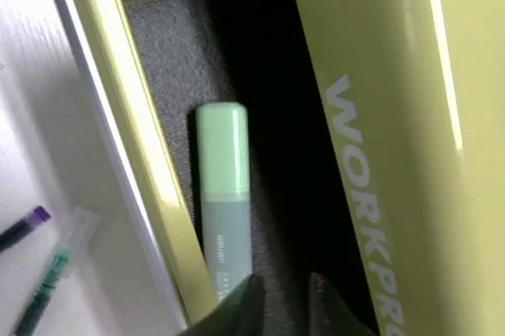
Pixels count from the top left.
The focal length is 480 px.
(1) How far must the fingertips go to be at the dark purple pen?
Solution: About 20.3 cm.
